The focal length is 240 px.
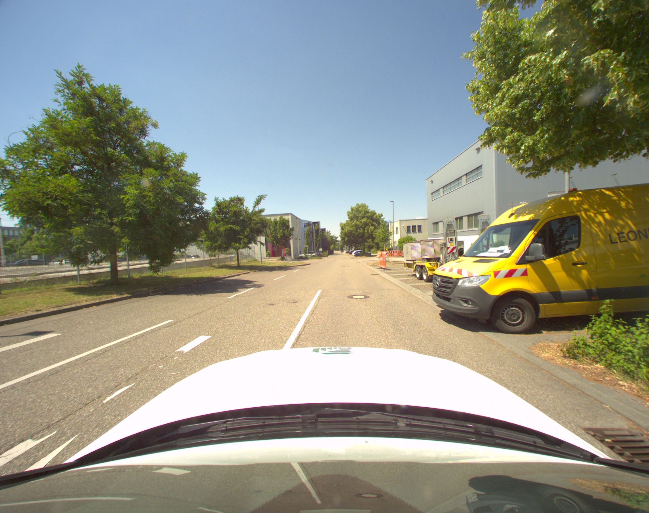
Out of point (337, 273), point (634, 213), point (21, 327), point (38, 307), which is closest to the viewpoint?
point (634, 213)

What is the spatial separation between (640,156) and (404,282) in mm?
8780

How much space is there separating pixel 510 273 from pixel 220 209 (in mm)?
22696

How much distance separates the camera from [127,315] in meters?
6.40

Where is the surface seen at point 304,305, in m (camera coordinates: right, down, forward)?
(-0.75, 1.52, 7.37)

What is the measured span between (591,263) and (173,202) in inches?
494

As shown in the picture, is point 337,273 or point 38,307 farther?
point 337,273

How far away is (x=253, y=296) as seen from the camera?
365 inches

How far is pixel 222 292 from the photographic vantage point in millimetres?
10158

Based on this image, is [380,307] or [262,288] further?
[262,288]

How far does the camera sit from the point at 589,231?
4.43 metres

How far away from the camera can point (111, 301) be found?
8.00 meters

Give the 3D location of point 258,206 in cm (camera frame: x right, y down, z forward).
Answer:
(-690, -472, 2365)

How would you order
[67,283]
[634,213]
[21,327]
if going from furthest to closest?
1. [67,283]
2. [21,327]
3. [634,213]

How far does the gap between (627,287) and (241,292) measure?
10686mm

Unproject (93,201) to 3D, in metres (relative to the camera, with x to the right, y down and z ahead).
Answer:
(-9.94, -2.24, 10.26)

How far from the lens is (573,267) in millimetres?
4409

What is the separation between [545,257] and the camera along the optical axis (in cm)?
441

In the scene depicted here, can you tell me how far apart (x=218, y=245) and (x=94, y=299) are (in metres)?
13.3

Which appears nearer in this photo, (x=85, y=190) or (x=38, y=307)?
(x=38, y=307)

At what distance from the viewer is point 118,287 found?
10512mm

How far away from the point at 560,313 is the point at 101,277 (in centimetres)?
1877

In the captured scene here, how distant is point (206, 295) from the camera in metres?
9.34
